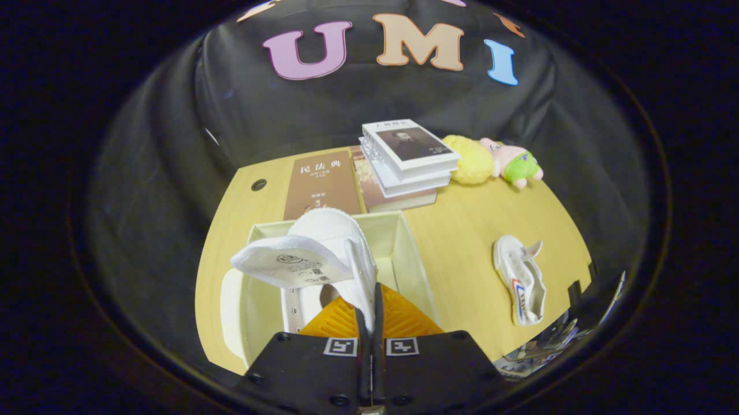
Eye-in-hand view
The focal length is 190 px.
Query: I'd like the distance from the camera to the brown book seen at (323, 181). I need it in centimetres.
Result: Around 45.2 cm
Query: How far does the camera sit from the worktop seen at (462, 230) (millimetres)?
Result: Around 405 mm
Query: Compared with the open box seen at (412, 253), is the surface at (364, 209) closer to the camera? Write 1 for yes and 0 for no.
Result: 0
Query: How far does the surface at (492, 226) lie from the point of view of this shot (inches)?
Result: Around 16.0 in
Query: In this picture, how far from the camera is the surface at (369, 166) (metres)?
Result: Around 0.481 m
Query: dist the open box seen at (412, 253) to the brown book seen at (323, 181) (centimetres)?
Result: Around 33.8 cm
